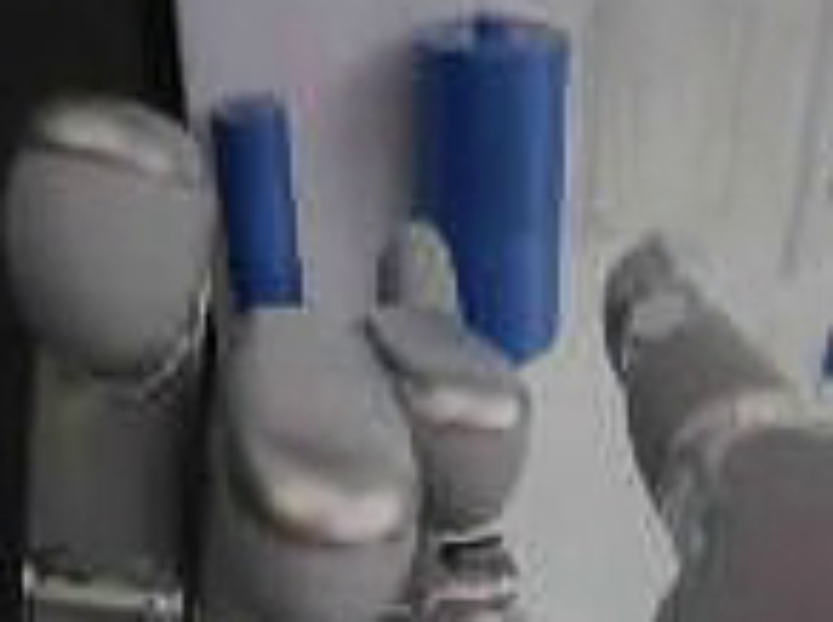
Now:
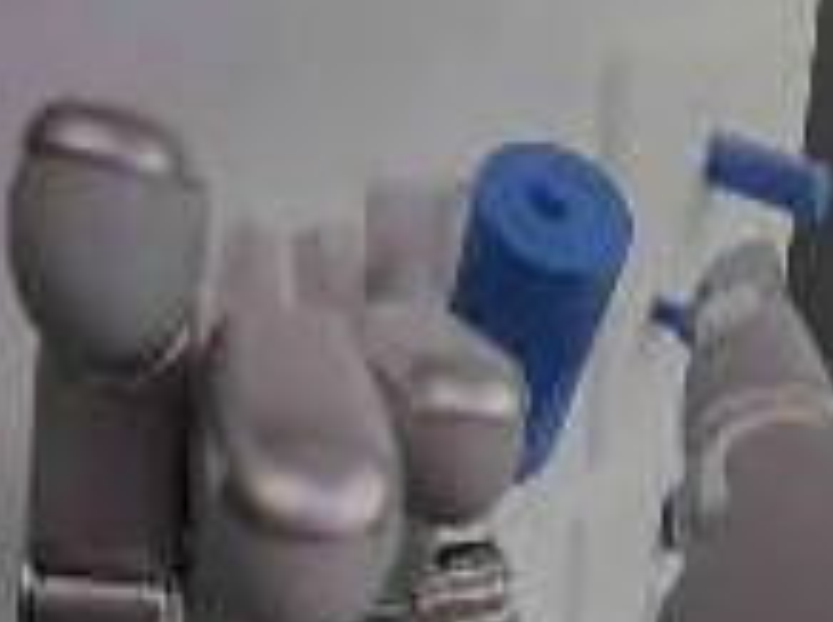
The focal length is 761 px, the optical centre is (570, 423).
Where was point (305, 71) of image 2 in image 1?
out of view
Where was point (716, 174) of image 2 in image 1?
out of view
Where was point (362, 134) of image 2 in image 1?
out of view
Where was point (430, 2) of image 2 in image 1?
out of view
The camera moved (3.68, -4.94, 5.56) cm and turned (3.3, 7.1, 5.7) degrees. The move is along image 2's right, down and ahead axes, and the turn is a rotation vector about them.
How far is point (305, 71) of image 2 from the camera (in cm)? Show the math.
In image 1: out of view, so can't triangulate
Estimated depth ≈ 13.6 cm
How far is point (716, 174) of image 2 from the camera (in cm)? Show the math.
In image 1: out of view, so can't triangulate
Estimated depth ≈ 25.8 cm
